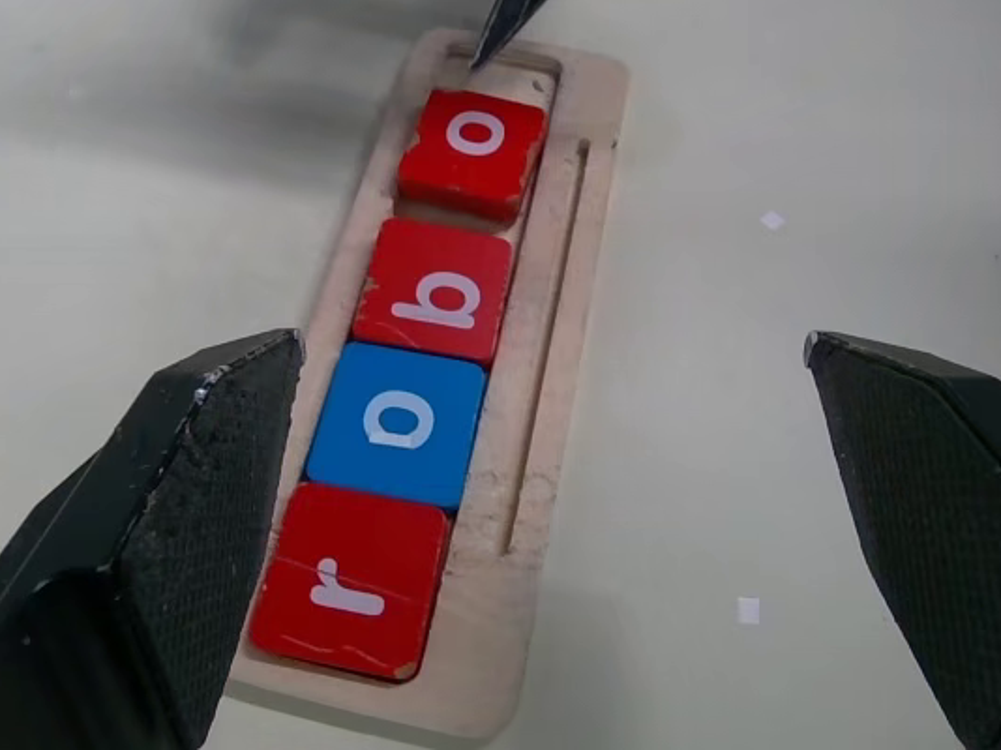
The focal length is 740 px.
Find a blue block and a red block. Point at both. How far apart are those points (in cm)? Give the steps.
Blue block: at (396, 432), depth: about 14.9 cm
Red block: at (345, 600), depth: about 13.3 cm
Gap across the image: about 2.9 cm
Depth gap = 14.9 - 13.3 = 1.6 cm
Distance = sqrt(gap across the image^2 + depth gap^2) = sqrt(2.9^2 + 1.6^2) = 3.3 cm
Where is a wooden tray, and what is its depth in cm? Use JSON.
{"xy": [465, 689], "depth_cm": 13.2}
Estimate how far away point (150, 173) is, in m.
0.19
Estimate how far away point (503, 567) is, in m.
0.14
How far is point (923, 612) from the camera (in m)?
0.08
